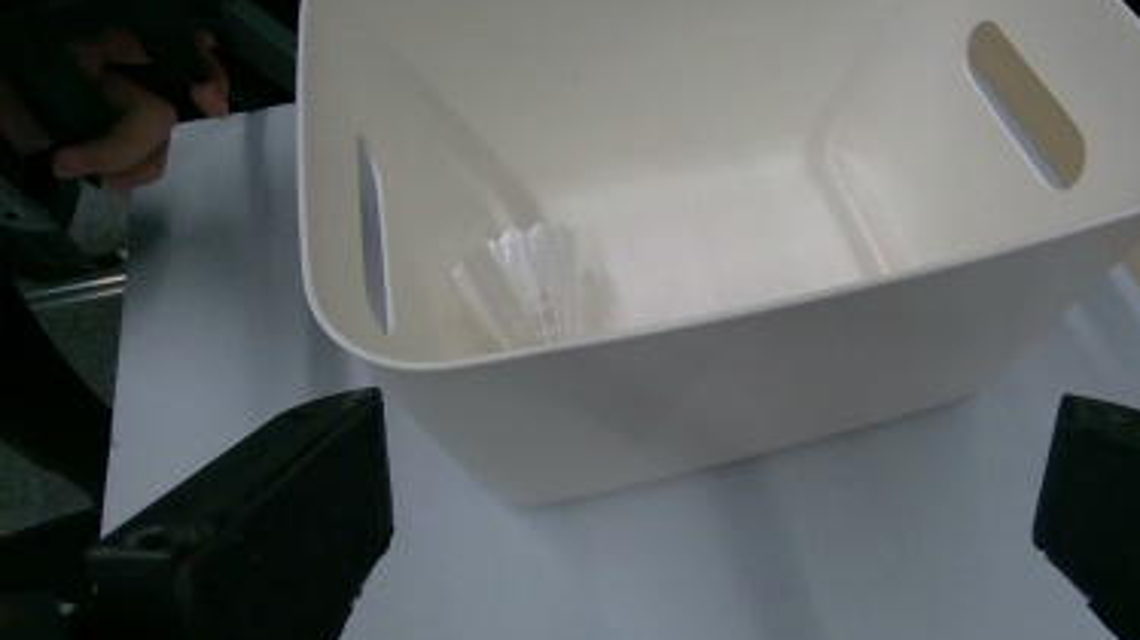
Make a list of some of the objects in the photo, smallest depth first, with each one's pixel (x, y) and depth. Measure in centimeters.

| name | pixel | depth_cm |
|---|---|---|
| clear plastic object | [525, 284] | 32.0 |
| clear plastic object | [102, 220] | 117.3 |

